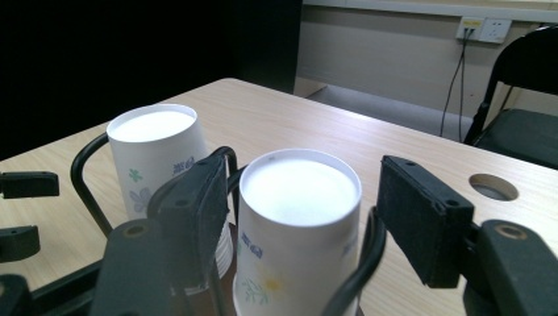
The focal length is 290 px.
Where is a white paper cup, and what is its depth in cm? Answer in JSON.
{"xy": [300, 191], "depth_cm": 13.0}
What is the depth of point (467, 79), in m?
1.250
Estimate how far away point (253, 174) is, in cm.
13.9
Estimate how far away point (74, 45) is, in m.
0.788
